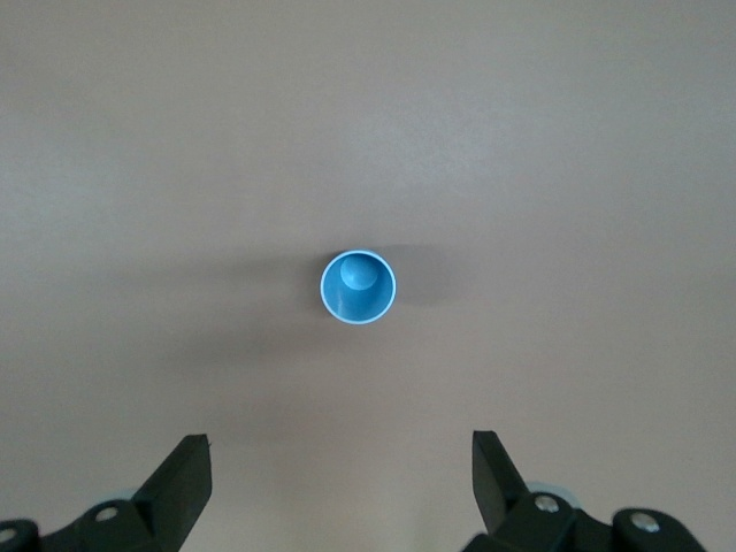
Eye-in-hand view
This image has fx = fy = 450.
left/right + up/down from the gripper's centerline to the cup at pixel <359, 281>
=> right by 0.0 in and up by 0.4 in
How far past the fingertips, in the pointing direction, is the cup at pixel <359, 281>?
A: 7.2 in
B: 15.4 in
=> B
